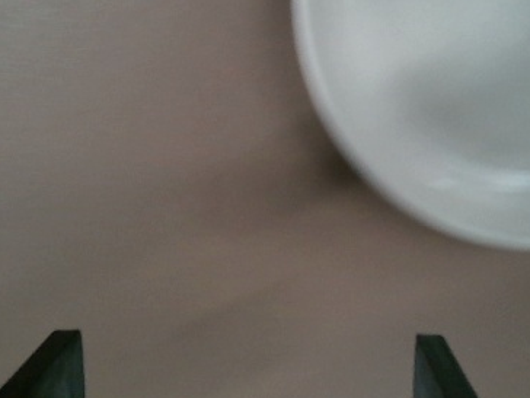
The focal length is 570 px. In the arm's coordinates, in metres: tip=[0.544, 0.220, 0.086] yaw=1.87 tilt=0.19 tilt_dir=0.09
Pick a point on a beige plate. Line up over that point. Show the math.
Beige plate: at (404, 124)
Going straight down, the gripper lands at: (271, 216)
Gap right in the picture: about 0.054 m
Gap up in the picture: about 0.044 m
Picture right, in the arm's axes = (cos(yaw), sin(yaw)) = (cos(1.87), sin(1.87)) = (-0.295, 0.956)
Picture up, in the arm's axes = (-sin(yaw), cos(yaw)) = (-0.956, -0.295)
Move = gap right * picture right + gap up * picture up = 0.054 * (-0.295, 0.956) + 0.044 * (-0.956, -0.295) = (-0.058, 0.039) m
New position = tip + move = (0.544, 0.220) + (-0.058, 0.039) = (0.486, 0.259) m
Distance to move = sqrt((-0.058)^2 + 0.039^2) = 0.070 m
Already lined up (within 0.02 m)? 0.070 >= 0.02, so no
